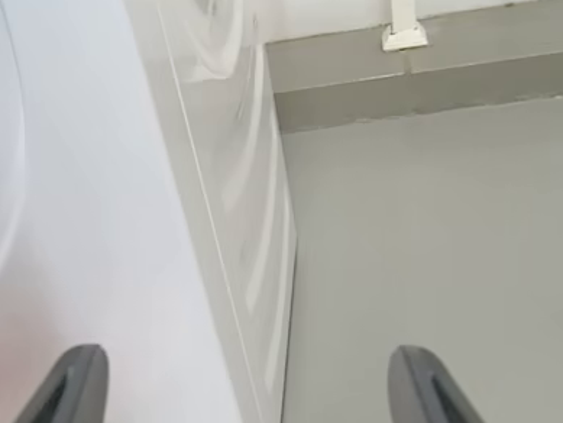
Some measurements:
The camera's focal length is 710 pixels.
point <562, 63> or point <5, 68> in front: point <5, 68>
point <267, 12> z-depth: 129 cm
point <518, 115> range from camera: 114 cm
depth of point <269, 378>: 63 cm
point <484, 77> depth (from camera): 119 cm
camera range to point <45, 128>: 39 cm
point <5, 68> / point <484, 77> distance: 95 cm
